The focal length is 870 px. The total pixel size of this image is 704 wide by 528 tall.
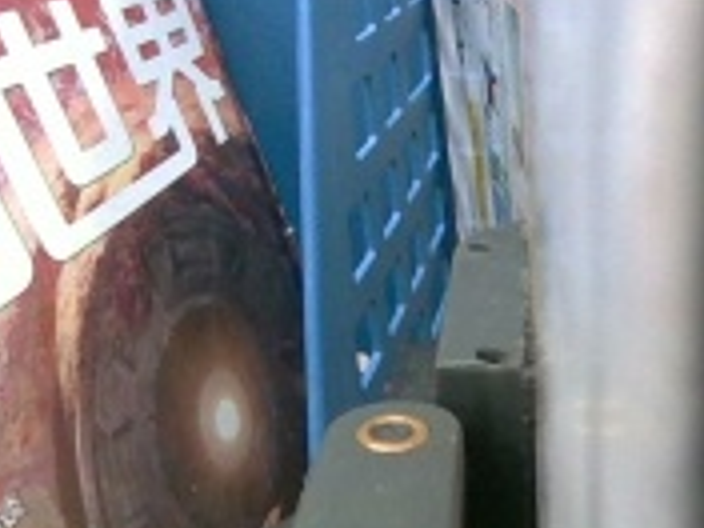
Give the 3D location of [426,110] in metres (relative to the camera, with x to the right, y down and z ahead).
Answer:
(0.016, -0.032, 0.182)

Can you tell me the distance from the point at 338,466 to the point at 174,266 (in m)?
0.114

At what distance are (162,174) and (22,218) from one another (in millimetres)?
40

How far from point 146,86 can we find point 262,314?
0.059m

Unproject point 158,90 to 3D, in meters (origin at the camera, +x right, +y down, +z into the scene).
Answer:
(-0.039, -0.036, 0.191)

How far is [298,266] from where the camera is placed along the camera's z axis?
0.237 m

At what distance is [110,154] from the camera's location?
17.3cm

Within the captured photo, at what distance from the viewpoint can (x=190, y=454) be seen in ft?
0.593

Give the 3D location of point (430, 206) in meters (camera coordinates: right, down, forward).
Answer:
(0.017, -0.012, 0.182)

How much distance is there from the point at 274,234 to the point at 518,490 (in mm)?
147

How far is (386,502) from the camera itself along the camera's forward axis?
73 millimetres

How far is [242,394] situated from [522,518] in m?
0.120

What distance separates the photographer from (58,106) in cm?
16.3

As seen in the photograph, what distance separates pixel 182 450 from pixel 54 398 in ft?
0.111

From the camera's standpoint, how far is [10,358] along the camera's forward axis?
0.144 m

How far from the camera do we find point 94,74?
17.3 cm

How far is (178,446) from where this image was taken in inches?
6.99

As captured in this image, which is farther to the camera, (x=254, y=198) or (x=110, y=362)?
(x=254, y=198)

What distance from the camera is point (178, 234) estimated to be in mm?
189

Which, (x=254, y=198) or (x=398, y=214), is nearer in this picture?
(x=398, y=214)
